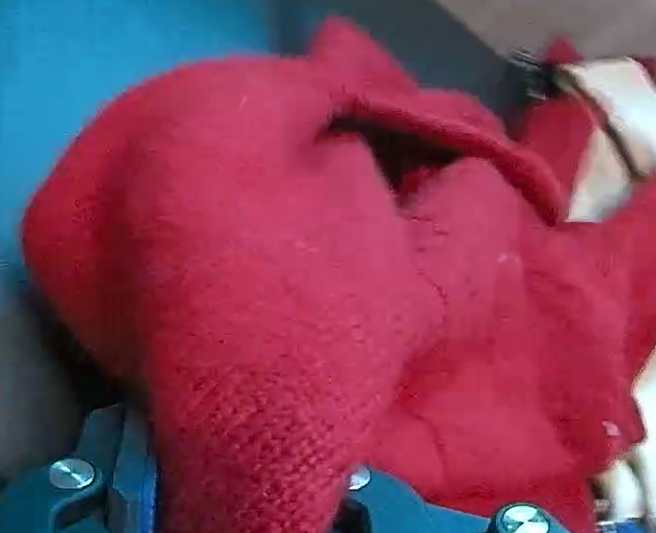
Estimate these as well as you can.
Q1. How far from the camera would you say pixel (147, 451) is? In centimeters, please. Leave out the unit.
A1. 9

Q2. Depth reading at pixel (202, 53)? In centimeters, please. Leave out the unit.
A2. 28

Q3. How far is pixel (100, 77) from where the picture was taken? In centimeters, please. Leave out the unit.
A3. 23

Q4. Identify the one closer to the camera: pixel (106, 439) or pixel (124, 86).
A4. pixel (106, 439)

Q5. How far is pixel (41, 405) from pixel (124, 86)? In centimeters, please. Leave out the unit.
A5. 14

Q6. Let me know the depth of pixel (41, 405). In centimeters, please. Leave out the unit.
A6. 17

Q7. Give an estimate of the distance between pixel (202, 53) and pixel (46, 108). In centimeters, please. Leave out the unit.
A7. 10

